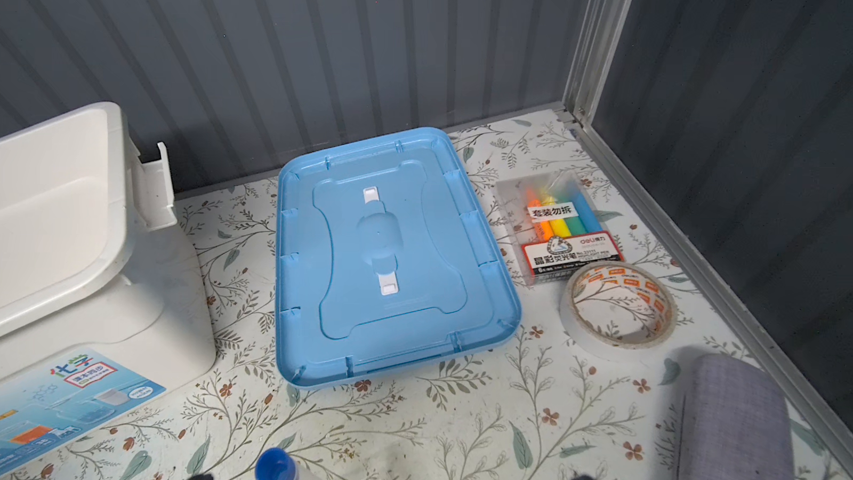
the blue lid located at (394, 284) width (real) (m): 0.25
estimated depth of the tape roll located at (618, 309) (m): 0.35
sensor-to-blue lid located at (394, 284) distance (m): 0.39
